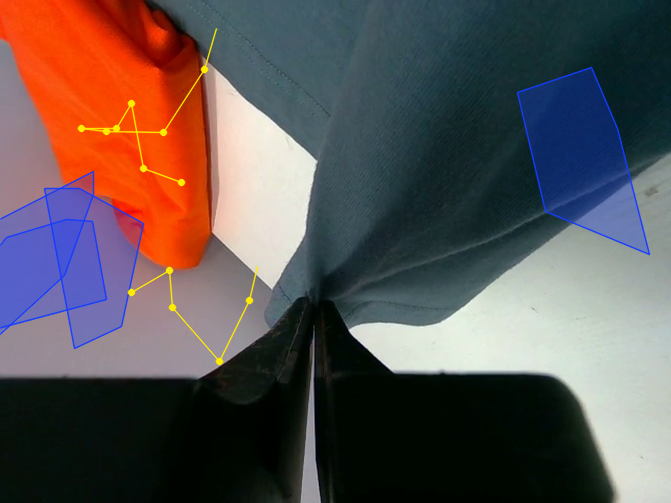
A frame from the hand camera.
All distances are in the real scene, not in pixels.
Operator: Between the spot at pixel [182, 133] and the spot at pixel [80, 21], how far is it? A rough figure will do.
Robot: Best guess: 7 centimeters.
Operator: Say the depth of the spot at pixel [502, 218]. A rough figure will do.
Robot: The depth is 15 centimeters.
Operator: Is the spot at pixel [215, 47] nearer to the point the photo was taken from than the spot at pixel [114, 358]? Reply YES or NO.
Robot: YES
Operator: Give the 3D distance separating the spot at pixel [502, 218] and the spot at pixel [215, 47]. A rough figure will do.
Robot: It comes to 15 centimeters.
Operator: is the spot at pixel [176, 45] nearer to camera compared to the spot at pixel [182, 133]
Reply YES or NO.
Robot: YES
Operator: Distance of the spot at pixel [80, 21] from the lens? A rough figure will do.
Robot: That's 20 centimeters.
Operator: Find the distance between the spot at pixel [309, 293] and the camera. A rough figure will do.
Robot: The camera is 16 centimeters from the spot at pixel [309, 293].
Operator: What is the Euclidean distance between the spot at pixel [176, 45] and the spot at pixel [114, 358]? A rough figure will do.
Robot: approx 29 centimeters
